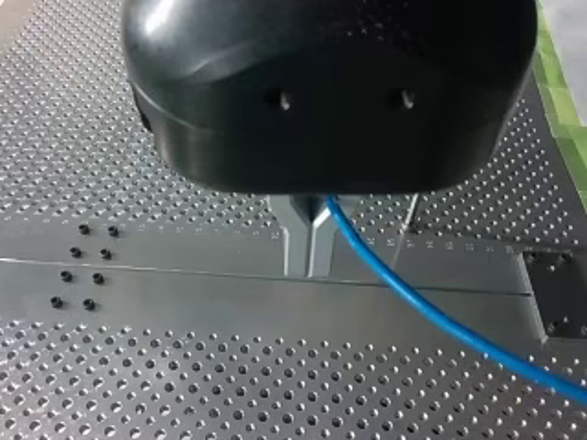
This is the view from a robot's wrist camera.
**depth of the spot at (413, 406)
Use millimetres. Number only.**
463

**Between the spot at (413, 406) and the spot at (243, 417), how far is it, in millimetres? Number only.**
141

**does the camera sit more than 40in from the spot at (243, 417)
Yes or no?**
No

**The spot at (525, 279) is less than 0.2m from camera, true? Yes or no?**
No

